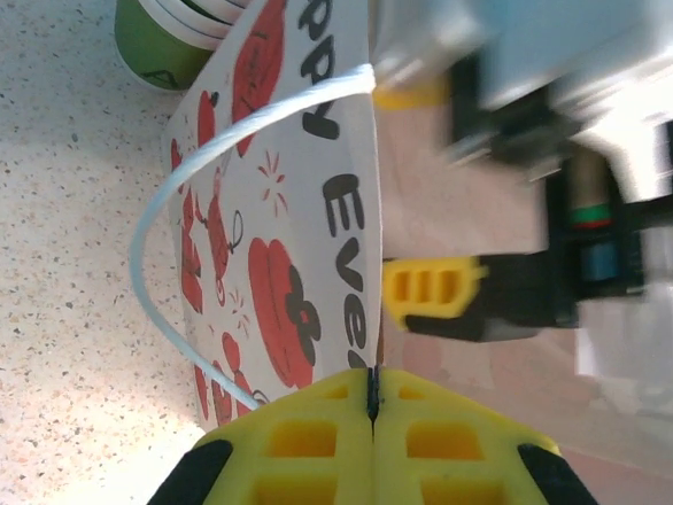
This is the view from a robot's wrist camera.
wrist frame vert delta from the tool axis to the bag at pixel (x=287, y=195) - 1.6 centimeters up
end effector approach offset of the bag at pixel (x=287, y=195) - 6.7 centimeters
the bag at pixel (x=287, y=195) L/R of the jaws - left
